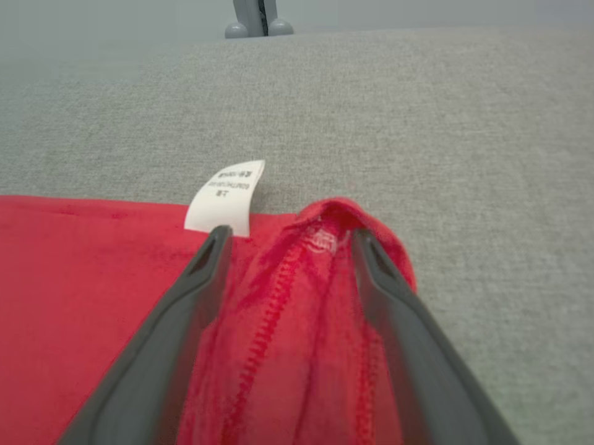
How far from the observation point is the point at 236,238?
0.112m

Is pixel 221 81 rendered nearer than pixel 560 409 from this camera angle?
No

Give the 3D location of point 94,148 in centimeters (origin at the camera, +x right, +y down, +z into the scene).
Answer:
(-10.9, -4.0, 15.9)

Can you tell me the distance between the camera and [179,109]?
172 millimetres

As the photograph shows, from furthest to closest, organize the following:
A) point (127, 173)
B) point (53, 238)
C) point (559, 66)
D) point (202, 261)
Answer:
point (559, 66) → point (127, 173) → point (53, 238) → point (202, 261)

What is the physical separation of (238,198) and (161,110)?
0.341 ft

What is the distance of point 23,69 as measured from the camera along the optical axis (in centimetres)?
22.9

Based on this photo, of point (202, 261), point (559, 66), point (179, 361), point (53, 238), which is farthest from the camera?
point (559, 66)

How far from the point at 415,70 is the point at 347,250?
13.1cm

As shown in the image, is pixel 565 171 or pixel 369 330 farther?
pixel 565 171

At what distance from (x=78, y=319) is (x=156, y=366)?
0.219ft

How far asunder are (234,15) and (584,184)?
505 mm

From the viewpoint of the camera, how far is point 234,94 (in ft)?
0.577

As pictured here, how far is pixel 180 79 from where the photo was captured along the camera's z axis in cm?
19.2

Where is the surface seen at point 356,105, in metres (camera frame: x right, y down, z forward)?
(0.031, -0.062, 0.160)

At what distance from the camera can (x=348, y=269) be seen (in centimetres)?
10.7

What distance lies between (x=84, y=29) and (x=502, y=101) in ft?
2.068

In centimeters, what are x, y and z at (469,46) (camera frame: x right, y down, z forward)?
(11.0, -11.2, 18.8)

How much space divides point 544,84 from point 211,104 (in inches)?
7.30

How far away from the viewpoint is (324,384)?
91mm

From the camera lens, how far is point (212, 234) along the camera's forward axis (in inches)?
3.89

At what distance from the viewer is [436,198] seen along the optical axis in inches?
4.88

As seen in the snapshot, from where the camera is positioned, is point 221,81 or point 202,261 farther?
point 221,81
